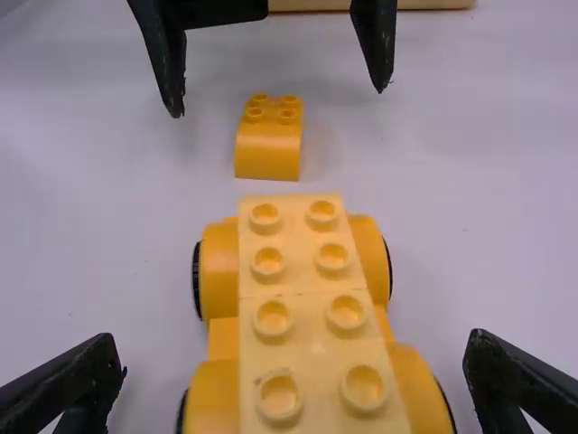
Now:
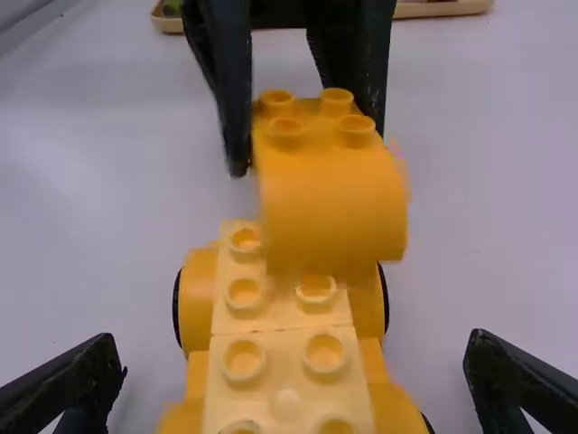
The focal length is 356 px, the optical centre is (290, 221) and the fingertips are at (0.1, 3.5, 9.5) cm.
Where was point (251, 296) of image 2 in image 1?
[275, 263]
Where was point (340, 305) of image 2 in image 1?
[356, 272]
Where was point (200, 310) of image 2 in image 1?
[219, 281]
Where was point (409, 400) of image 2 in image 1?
[421, 357]
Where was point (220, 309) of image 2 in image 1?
[246, 276]
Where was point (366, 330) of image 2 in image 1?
[374, 298]
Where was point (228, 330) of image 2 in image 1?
[255, 294]
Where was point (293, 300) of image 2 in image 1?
[314, 267]
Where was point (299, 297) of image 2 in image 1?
[319, 264]
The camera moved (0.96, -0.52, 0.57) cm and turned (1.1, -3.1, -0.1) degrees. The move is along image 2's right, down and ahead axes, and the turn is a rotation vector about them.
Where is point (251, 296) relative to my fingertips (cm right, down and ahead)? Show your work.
In image 1: (275, 263)
Lens distortion: small
Corrected for the turn = (275, 263) rotated by (-1.1, 3.1, 0.1) degrees = (294, 270)
Shift in x = 294 - 251 = 43 px
Pixels from centre = 294 - 290 = 4 px
Depth = (focal length * move right - pixels from centre * move ahead) / shift = (356 * 0.96 - 4 * 0.57) / 43 = (341.76 - 2.28) / 43 = 339.48 / 43 = 7.9 cm
Right of the camera = (x - centre x) * depth / focal length = (251 - 290) * 7.9 / 356 = -0.9 cm
Down from the camera = (y - centre y) * depth / focal length = (296 - 221) * 7.9 / 356 = 1.7 cm
Offset = (right, down, depth) - fingertips = (-0.9, 1.7, 7.9) - (0.1, 3.5, 9.5) = (-1.0, -1.8, -1.6) cm
Between the fingers? no
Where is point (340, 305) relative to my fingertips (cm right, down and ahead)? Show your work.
In image 1: (356, 272)
Lens distortion: small
Corrected for the turn = (356, 272) rotated by (-1.1, 3.1, 0.1) degrees = (376, 280)
Shift in x = 376 - 340 = 36 px
Pixels from centre = 376 - 290 = 86 px
Depth = (focal length * move right - pixels from centre * move ahead) / shift = (356 * 0.96 - 86 * 0.57) / 36 = (341.76 - 49.02) / 36 = 292.74 / 36 = 8.1 cm
Right of the camera = (x - centre x) * depth / focal length = (340 - 290) * 8.1 / 356 = 1.1 cm
Down from the camera = (y - centre y) * depth / focal length = (305 - 221) * 8.1 / 356 = 1.9 cm
Offset = (right, down, depth) - fingertips = (1.1, 1.9, 8.1) - (0.1, 3.5, 9.5) = (1.0, -1.6, -1.4) cm
Between the fingers? no
